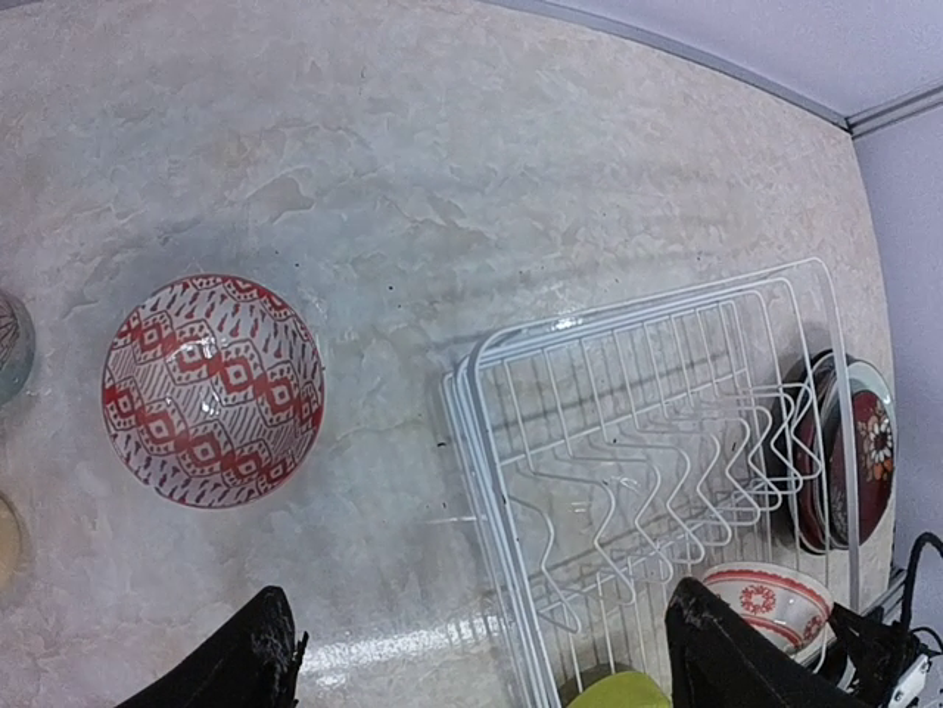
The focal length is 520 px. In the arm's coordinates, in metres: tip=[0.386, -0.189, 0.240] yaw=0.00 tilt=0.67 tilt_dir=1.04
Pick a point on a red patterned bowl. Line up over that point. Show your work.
Red patterned bowl: at (214, 372)
Where the gripper would land: (336, 479)
Error right in the image: about -0.066 m
Error up in the image: about 0.059 m
Image right, in the arm's axes = (cos(yaw), sin(yaw)) = (cos(0.00), sin(0.00)) = (1.000, 0.000)
Image up, in the arm's axes = (-sin(yaw), cos(yaw)) = (0.000, 1.000)
Move = error right * image right + error up * image up = -0.066 * (1.000, 0.000) + 0.059 * (0.000, 1.000) = (-0.066, 0.059) m
Target = tip + move = (0.386, -0.189) + (-0.066, 0.059) = (0.320, -0.130) m
Length of the move = sqrt((-0.066)^2 + 0.059^2) = 0.089 m
Lined up already (within 0.02 m)? 0.089 >= 0.02, so no
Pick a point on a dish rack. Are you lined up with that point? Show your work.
Dish rack: at (626, 446)
Where the gripper would land: (336, 479)
Error right in the image: about 0.217 m
Error up in the image: about 0.011 m
Image right, in the arm's axes = (cos(yaw), sin(yaw)) = (cos(0.00), sin(0.00)) = (1.000, 0.000)
Image up, in the arm's axes = (-sin(yaw), cos(yaw)) = (0.000, 1.000)
Move = error right * image right + error up * image up = 0.217 * (1.000, 0.000) + 0.011 * (0.000, 1.000) = (0.217, 0.011) m
Target = tip + move = (0.386, -0.189) + (0.217, 0.011) = (0.603, -0.178) m
Length of the move = sqrt(0.217^2 + 0.011^2) = 0.217 m
Lined up (within 0.02 m)? 0.217 >= 0.02, so no
